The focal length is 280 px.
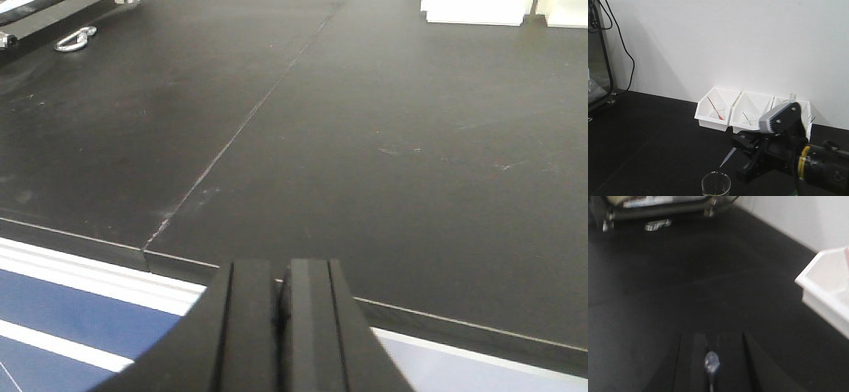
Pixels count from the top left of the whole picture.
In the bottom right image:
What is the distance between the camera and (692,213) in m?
1.01

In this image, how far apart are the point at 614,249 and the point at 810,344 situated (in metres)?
0.57

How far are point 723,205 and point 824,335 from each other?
68.0 centimetres

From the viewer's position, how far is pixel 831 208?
75.6 centimetres

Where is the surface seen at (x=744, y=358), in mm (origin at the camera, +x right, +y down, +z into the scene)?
(9, 22, 98)

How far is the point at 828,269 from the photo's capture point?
599mm

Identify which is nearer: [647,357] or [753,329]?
[647,357]

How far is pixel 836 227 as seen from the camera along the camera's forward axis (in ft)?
2.49

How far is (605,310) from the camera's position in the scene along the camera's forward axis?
56.5cm

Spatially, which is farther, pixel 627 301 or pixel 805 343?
pixel 627 301

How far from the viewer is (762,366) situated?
92mm

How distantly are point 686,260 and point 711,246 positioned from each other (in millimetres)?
111

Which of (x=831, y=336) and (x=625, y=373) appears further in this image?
(x=831, y=336)

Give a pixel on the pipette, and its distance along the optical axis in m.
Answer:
(711, 363), 0.096 m

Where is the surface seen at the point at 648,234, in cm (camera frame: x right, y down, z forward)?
(-22.0, -18.8, 87.6)

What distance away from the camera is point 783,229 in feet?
3.10

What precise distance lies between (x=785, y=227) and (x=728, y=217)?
21.6 cm

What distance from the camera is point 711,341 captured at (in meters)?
0.51
